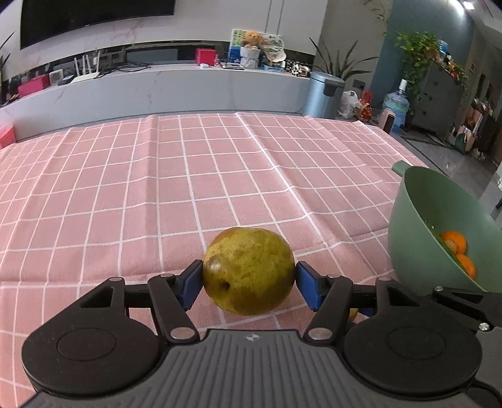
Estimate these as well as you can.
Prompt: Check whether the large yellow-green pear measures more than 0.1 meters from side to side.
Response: no

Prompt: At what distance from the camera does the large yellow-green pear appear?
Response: I'd say 0.13 meters.

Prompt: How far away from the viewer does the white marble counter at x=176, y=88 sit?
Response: 1.32 meters, roughly.

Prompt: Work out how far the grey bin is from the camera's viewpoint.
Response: Depth: 1.32 meters.

